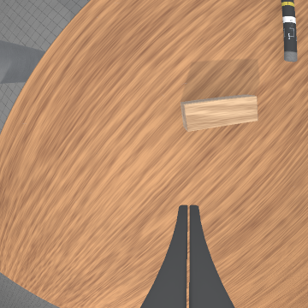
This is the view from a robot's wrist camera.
farther of the spot at pixel column 157, row 260 and the block located at column 219, row 111 = The spot at pixel column 157, row 260
depth at the marker located at column 289, row 30 = 6.5 inches
the spot at pixel column 129, row 198 camera range = 9.7 inches
which nearer the spot at pixel column 6, row 192 vs the spot at pixel column 144, row 280 = The spot at pixel column 6, row 192
straight-line distance the spot at pixel column 270, row 223 to the marker located at column 289, row 30 = 11.3 inches
front-most of the spot at pixel column 270, row 223, the spot at pixel column 241, row 110 = The spot at pixel column 241, row 110
